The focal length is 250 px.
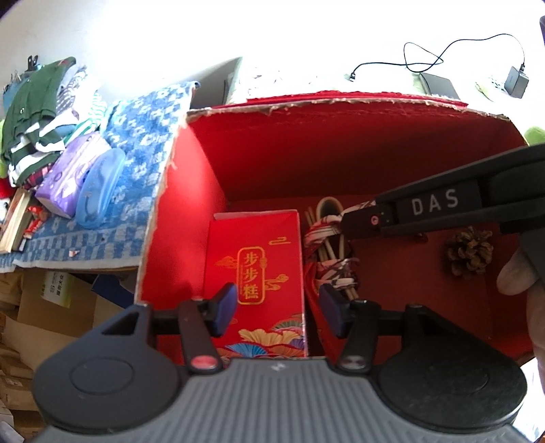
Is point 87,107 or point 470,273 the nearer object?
point 470,273

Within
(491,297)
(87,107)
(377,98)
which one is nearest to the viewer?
(377,98)

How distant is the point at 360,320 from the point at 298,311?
0.099 m

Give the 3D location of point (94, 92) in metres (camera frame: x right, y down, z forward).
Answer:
(-0.437, -0.316, 0.413)

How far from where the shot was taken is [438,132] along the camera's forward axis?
0.596ft

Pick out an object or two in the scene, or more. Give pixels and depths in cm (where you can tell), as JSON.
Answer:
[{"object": "purple tissue pack", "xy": [68, 174], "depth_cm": 30.7}, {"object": "blue patterned towel", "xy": [143, 136], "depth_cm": 40.0}, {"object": "red gift box", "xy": [254, 269], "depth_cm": 19.8}, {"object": "open red cardboard box", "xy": [191, 204], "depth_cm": 18.4}, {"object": "pinecone", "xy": [470, 252], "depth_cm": 19.0}, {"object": "charger", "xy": [516, 82]}]

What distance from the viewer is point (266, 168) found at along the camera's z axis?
23.6cm

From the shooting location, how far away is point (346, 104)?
16.6 centimetres

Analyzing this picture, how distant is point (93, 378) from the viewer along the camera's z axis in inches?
1.68

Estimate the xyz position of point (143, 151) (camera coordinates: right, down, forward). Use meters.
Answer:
(-0.237, -0.129, 0.378)

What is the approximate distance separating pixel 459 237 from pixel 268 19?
0.548 m

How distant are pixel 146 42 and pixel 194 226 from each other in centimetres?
56.3

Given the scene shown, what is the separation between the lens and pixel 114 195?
34.2cm

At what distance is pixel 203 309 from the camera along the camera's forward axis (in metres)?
0.098

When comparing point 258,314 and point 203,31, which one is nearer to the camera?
point 258,314

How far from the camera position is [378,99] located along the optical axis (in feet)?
0.527

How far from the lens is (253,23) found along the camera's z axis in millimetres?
425

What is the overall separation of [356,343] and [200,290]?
149mm
